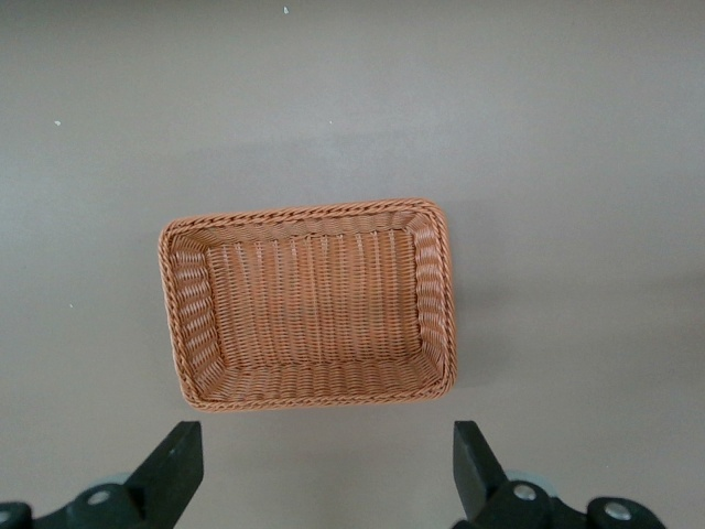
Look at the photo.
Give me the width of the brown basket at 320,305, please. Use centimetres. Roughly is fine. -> 24 centimetres
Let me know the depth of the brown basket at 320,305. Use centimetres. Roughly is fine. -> 57 centimetres
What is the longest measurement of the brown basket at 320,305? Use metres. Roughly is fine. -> 0.34 metres
